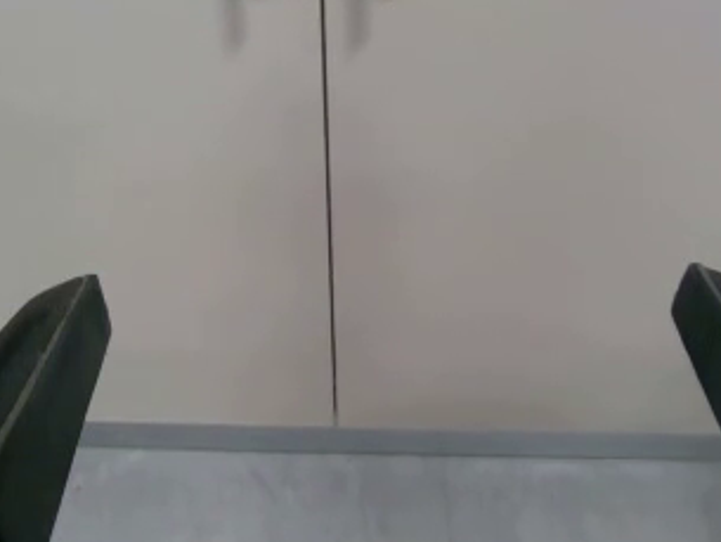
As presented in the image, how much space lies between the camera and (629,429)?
0.82 m

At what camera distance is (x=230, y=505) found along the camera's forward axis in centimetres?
88.2

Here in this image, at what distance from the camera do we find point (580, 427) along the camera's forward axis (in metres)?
0.82

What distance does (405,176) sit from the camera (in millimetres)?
603

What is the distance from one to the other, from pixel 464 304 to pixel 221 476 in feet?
1.33

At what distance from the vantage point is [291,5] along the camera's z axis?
1.686ft

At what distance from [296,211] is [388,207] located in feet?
0.24

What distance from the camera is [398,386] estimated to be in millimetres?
773

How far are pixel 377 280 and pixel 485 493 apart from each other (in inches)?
13.97

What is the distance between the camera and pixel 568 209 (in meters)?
0.62

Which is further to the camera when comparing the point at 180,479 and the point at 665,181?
the point at 180,479

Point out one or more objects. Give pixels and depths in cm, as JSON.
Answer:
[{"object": "double cupboard doors", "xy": [329, 133], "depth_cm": 57.8}]

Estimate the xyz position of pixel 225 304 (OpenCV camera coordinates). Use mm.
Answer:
(-122, 30, 694)

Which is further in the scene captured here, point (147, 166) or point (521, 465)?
point (521, 465)

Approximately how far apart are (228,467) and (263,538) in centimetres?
11.0

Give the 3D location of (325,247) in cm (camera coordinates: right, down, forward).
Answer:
(-3.0, -1.9, 65.1)

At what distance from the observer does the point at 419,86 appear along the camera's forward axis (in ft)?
1.81
